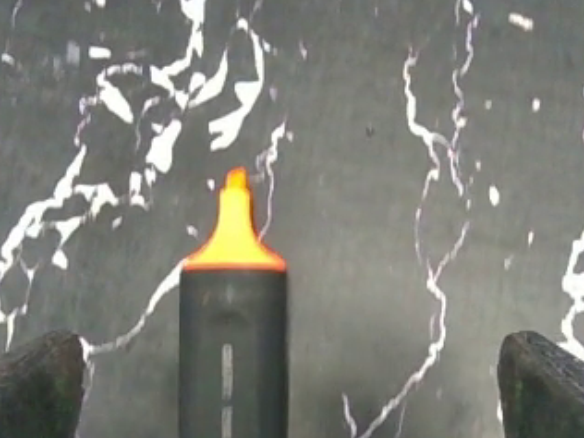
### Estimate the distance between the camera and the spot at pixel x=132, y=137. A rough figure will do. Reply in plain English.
The spot at pixel x=132, y=137 is at a depth of 231mm.

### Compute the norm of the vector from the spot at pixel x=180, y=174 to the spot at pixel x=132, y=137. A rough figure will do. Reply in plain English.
The distance of the spot at pixel x=180, y=174 from the spot at pixel x=132, y=137 is about 18mm.

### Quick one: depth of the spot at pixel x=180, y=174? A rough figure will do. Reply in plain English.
The camera depth at the spot at pixel x=180, y=174 is 227mm.

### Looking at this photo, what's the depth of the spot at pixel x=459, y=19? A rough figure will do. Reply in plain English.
From the look of it, the spot at pixel x=459, y=19 is 235mm from the camera.

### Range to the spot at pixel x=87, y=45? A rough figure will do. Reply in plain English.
The camera is separated from the spot at pixel x=87, y=45 by 240mm.

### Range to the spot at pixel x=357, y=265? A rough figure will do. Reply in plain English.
The spot at pixel x=357, y=265 sits 218mm from the camera.

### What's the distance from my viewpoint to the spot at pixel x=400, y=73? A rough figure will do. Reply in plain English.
The camera sees the spot at pixel x=400, y=73 at a depth of 232mm.

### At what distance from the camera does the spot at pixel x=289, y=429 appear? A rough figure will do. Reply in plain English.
The estimated depth of the spot at pixel x=289, y=429 from the camera is 207mm.

